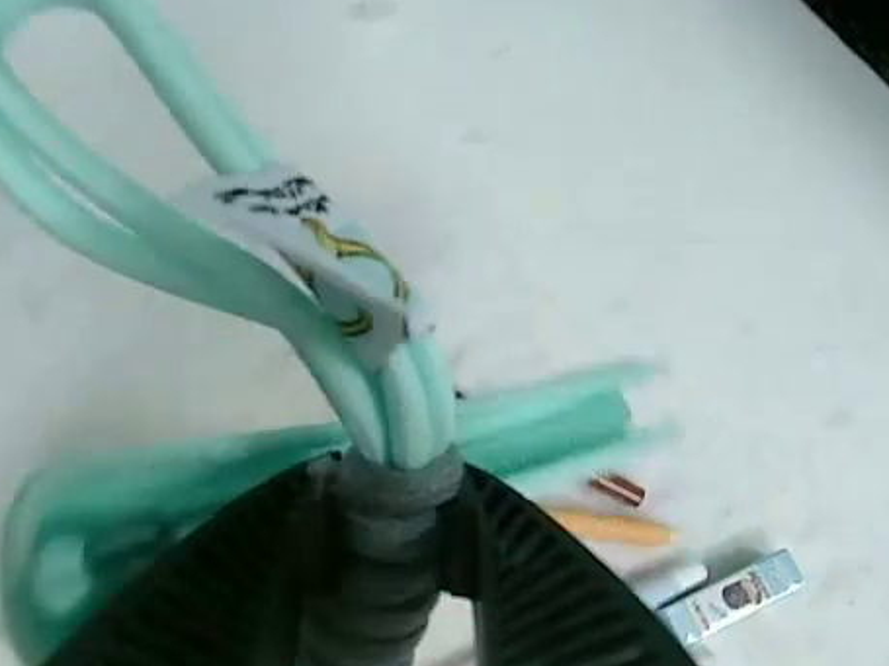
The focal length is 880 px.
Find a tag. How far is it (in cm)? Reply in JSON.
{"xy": [276, 208], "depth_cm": 11.8}
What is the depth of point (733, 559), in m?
0.357
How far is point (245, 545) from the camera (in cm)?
11.3
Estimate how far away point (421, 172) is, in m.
0.394
